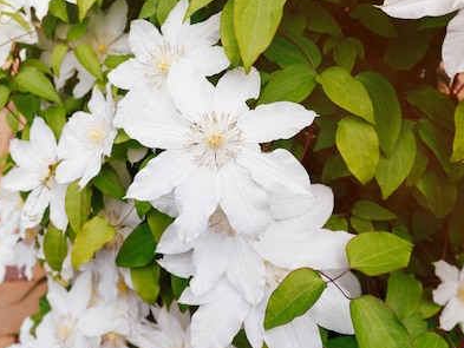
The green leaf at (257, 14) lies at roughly 477mm from the camera.
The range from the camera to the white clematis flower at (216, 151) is 506mm.
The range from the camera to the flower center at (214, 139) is 505mm.
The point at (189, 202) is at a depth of 486mm.
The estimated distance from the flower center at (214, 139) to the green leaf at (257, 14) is 93mm.
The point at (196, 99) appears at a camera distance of 518mm.
